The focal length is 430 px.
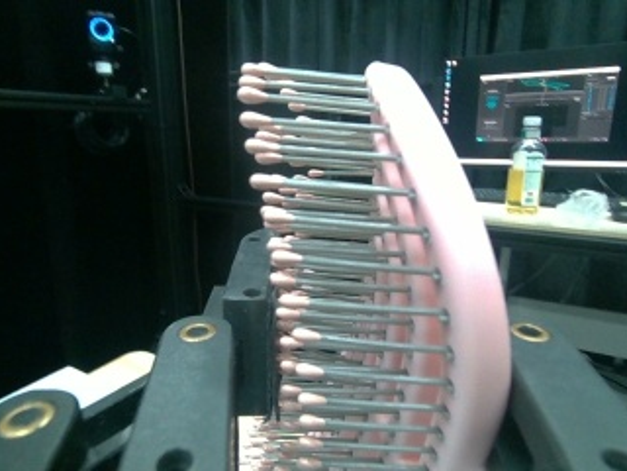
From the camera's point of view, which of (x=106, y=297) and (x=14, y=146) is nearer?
(x=14, y=146)

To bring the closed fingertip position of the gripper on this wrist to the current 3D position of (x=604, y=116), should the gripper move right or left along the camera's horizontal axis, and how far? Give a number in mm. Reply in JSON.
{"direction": "right", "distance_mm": 837}

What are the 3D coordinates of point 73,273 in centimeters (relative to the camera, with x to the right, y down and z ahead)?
(-68.7, 10.9, 119.4)

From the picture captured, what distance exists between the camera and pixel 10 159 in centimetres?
102.4

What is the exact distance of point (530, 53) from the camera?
1293 mm

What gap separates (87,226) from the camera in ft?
3.987

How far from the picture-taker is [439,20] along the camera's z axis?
1.769 metres

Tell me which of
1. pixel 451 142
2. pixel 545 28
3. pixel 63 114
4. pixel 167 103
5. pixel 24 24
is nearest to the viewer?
pixel 24 24

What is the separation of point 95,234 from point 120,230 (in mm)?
81

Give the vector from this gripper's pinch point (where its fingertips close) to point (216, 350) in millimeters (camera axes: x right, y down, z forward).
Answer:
(-21, 12, -45)

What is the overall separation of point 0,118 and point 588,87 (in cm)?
157.5

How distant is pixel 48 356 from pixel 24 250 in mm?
311

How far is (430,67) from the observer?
1823 mm

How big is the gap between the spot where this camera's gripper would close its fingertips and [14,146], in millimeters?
1199

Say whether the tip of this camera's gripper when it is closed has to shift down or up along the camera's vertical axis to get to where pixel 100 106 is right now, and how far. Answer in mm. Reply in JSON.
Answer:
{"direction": "up", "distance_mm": 357}

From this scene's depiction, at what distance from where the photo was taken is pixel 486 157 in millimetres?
1400

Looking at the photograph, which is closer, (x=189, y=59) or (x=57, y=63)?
(x=57, y=63)

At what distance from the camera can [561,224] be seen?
0.997 meters

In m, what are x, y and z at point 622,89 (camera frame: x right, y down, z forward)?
(0.872, -0.413, 1.223)

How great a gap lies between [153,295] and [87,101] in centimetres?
65.3

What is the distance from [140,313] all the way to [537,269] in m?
1.455

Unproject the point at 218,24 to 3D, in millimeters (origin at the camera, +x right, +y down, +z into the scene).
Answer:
(-288, -637, 1274)

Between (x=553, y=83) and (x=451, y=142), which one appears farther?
(x=451, y=142)

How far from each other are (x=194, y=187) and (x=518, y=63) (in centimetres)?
107.2

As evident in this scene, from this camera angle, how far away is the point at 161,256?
137.1 centimetres

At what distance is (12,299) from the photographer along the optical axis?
1067 mm

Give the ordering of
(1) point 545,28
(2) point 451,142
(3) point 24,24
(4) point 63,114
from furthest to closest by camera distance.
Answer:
(1) point 545,28
(2) point 451,142
(4) point 63,114
(3) point 24,24
